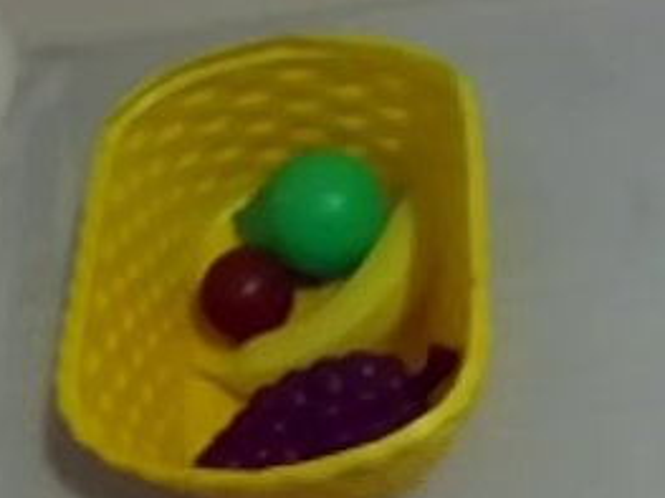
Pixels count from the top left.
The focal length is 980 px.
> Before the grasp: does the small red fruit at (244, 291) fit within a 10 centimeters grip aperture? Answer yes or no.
yes
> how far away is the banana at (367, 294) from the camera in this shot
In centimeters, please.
49.5 centimeters
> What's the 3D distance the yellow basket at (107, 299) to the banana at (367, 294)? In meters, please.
0.130 meters
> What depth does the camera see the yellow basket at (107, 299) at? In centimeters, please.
46.9 centimeters
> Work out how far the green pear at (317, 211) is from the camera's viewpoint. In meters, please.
0.502 meters
